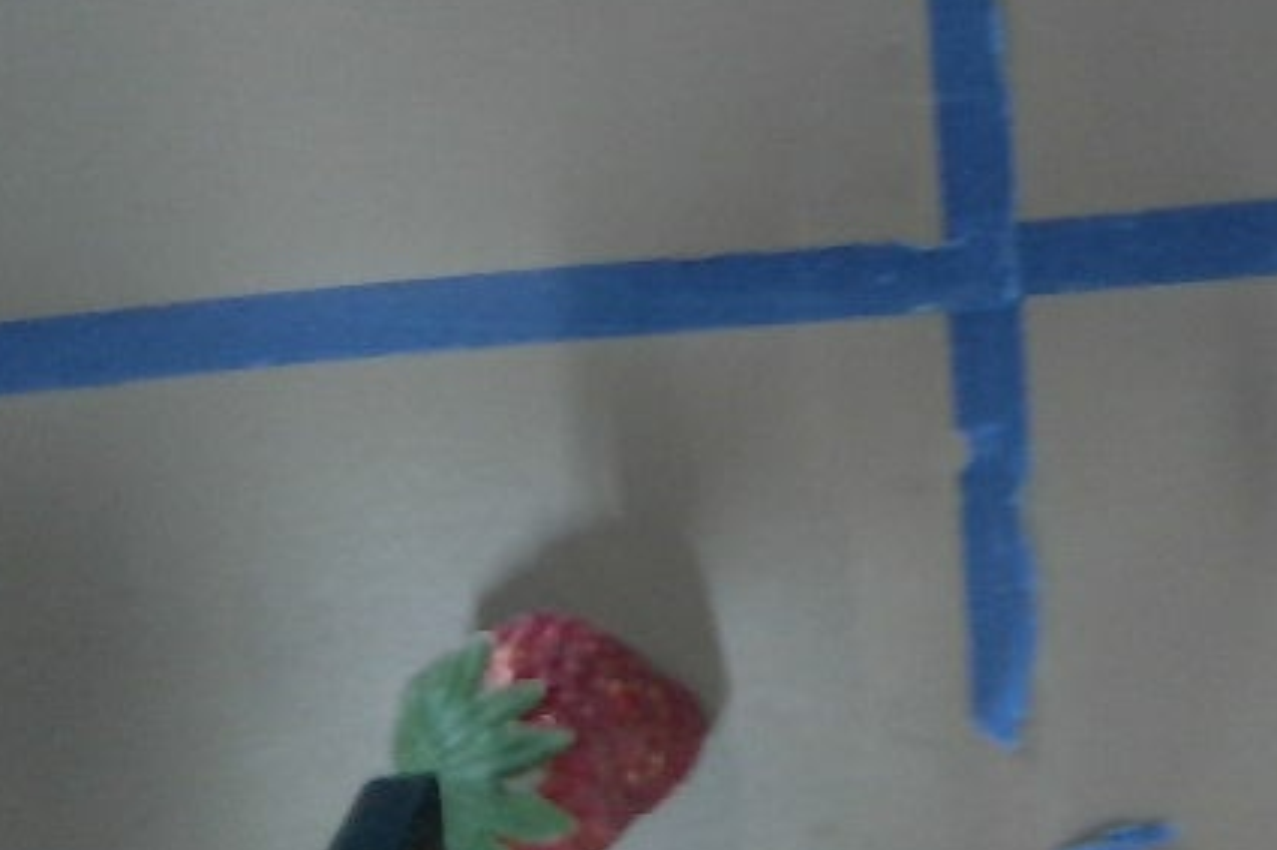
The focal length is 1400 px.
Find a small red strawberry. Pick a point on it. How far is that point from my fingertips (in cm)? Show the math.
Where the fingertips would meet: at (858, 801), depth ~ 16.0 cm
Small red strawberry: at (551, 731), depth ~ 16.1 cm
Ahead = object depth - fingertip depth = 16.1 - 16.0 = 0.1 cm
Right of the fingertips ~ -3.5 cm
Down from the fingertips ~ -0.8 cm
Total distance = sqrt(ahead**2 + right**2 + down**2) = sqrt(0.1**2 + (-3.5)**2 + (-0.8)**2) = 3.6 cm
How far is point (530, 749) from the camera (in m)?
0.161
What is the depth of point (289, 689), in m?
0.191
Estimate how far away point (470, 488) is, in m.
0.188
